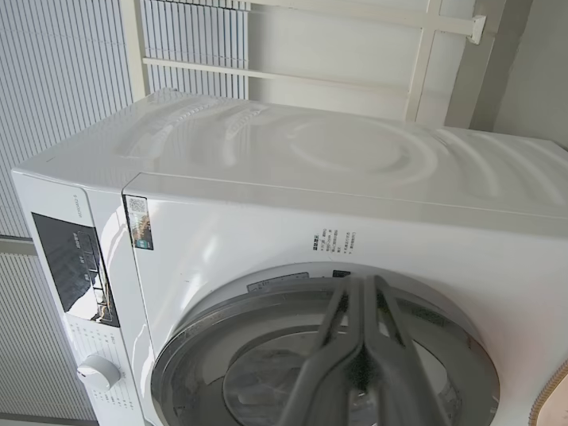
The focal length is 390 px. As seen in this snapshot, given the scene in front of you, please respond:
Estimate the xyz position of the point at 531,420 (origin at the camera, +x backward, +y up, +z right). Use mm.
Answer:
(-516, -313, 366)

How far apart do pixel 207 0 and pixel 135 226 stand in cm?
95.5

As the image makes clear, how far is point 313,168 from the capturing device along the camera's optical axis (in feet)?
1.703

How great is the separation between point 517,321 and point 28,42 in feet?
5.086

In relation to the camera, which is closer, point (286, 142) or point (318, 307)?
point (318, 307)

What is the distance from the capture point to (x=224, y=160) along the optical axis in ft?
1.749

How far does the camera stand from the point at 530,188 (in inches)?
19.66

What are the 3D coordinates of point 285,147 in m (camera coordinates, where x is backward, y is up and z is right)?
(-0.582, 0.096, 0.002)

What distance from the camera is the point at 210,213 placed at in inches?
17.38

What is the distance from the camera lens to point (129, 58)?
122.0 centimetres

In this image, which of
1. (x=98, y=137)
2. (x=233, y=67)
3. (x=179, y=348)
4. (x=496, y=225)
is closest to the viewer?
(x=496, y=225)

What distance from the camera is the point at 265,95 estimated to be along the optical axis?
1276mm

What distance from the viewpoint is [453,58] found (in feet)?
3.732

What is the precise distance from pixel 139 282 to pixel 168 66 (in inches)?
37.74

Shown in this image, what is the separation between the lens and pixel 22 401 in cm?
216.6

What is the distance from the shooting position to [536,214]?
1.425 ft

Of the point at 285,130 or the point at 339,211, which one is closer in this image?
the point at 339,211

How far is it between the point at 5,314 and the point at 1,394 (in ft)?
1.980

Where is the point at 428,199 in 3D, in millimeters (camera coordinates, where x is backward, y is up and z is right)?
(-458, 17, 176)

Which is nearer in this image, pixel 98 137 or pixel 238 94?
pixel 98 137

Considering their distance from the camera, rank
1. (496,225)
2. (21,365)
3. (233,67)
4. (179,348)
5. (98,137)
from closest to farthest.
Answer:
(496,225)
(179,348)
(98,137)
(233,67)
(21,365)

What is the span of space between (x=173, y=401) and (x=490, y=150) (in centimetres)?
63.0

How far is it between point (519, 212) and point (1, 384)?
2541mm
